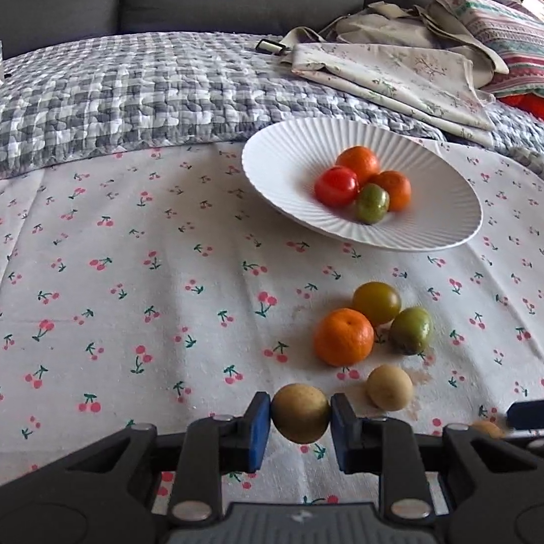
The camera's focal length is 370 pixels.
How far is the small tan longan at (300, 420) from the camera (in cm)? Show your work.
True size ≈ 2.4 cm
Endpoints: (300, 383), (300, 444)
Apparent size = 444 − 383 = 61 px
Depth = focal length × true size ÷ apparent size = 370 × 2.4 ÷ 61 = 14.6 cm
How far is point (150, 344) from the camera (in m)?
0.212
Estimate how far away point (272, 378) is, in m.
0.210
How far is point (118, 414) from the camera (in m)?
0.182
